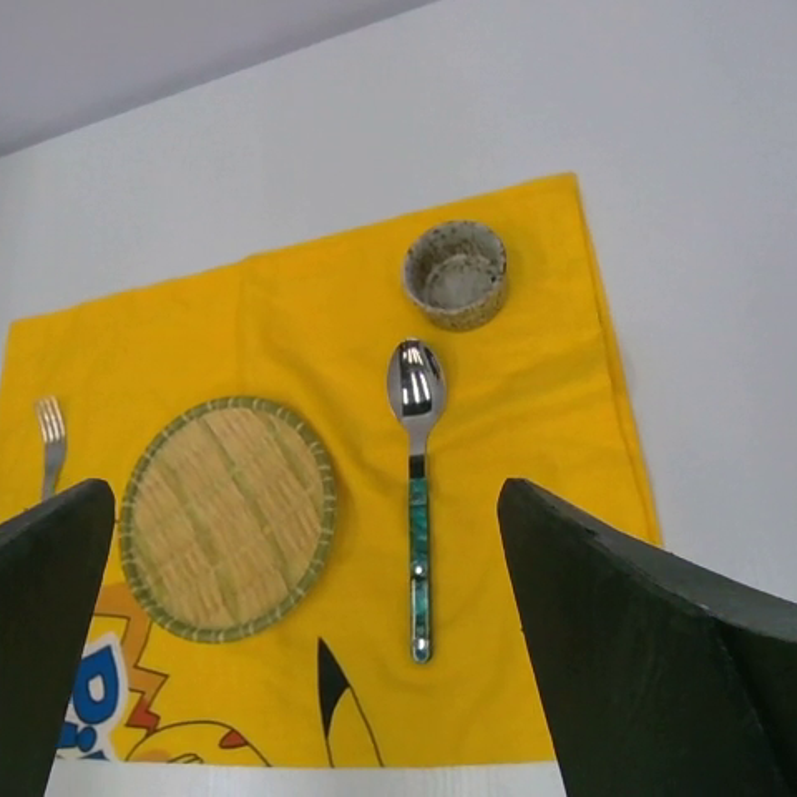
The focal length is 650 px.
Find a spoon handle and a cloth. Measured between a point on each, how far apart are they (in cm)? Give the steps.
Spoon handle: at (417, 474), depth ≈ 44.0 cm
Cloth: at (299, 324), depth ≈ 52.2 cm
Offset across the image ≈ 13.8 cm
Depth offset = 52.2 - 44.0 = 8.2 cm
Total distance = √(offset across the image² + depth offset²) = √(13.8² + 8.2²) = 16.1 cm
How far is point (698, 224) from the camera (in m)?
0.429
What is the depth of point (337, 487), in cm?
45.9
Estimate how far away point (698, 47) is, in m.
0.469
